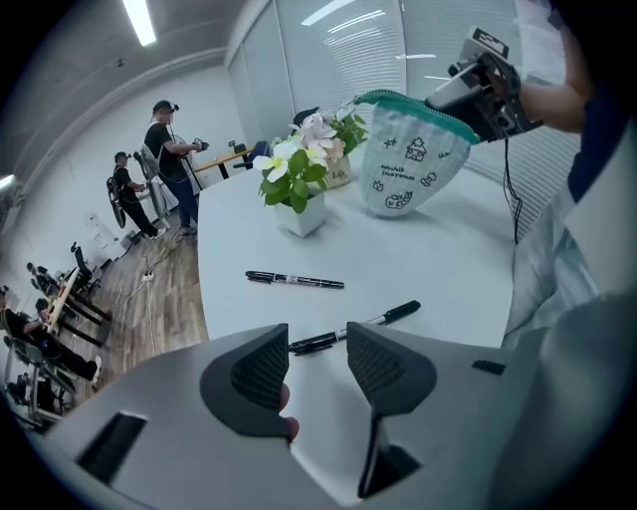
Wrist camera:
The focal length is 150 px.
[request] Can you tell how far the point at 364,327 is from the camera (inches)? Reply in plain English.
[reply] Maybe 3.4 inches.
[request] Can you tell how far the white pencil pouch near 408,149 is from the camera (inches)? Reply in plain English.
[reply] Estimated at 5.8 inches.
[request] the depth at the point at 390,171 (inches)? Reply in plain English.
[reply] I'd say 7.2 inches.
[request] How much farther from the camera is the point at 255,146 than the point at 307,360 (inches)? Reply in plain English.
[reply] The point at 255,146 is 52.4 inches farther back.
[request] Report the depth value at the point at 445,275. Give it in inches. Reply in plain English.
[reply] I'd say 6.8 inches.
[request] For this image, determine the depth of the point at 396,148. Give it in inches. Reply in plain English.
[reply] Its depth is about 6.1 inches.
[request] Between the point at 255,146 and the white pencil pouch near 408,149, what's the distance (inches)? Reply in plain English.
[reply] My estimate is 74.8 inches.
